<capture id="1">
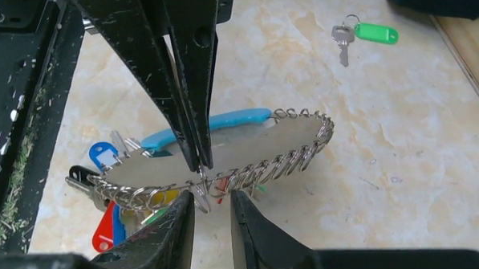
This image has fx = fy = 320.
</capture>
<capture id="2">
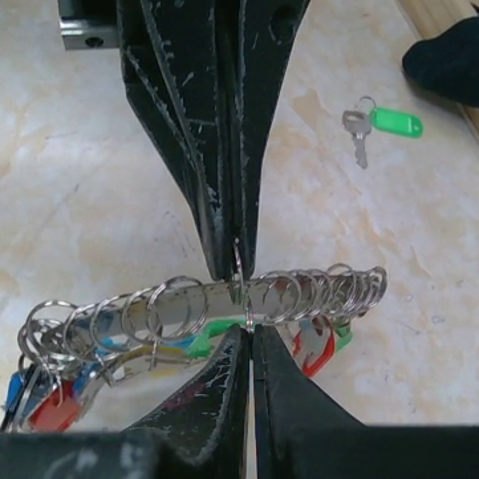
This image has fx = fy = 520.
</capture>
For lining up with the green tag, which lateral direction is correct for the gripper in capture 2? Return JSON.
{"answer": "right"}
